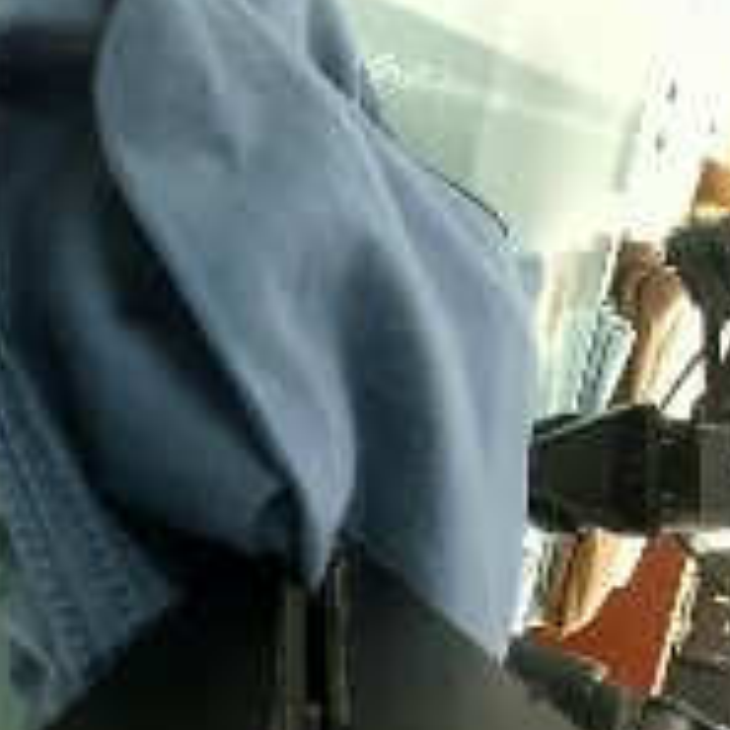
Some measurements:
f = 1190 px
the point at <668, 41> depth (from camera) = 82.6 cm
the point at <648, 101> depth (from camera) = 81.7 cm
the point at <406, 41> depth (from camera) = 37.1 cm
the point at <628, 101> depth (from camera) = 74.6 cm
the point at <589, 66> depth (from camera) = 61.7 cm
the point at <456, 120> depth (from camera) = 43.8 cm
